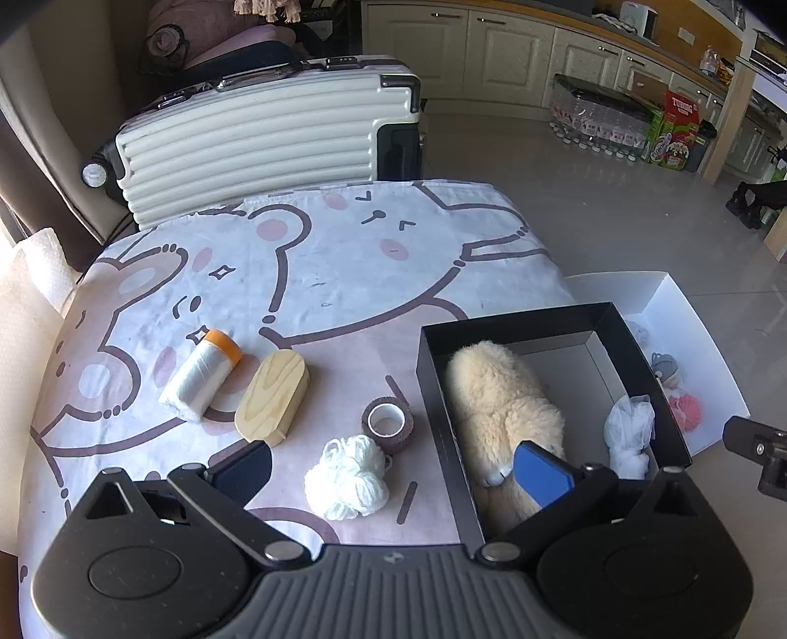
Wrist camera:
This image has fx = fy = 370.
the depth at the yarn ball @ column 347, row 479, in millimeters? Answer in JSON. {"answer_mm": 250}
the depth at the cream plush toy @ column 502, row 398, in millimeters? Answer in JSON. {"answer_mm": 252}
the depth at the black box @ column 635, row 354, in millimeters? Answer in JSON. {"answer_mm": 289}
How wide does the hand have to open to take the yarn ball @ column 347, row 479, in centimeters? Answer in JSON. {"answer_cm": 6.2}
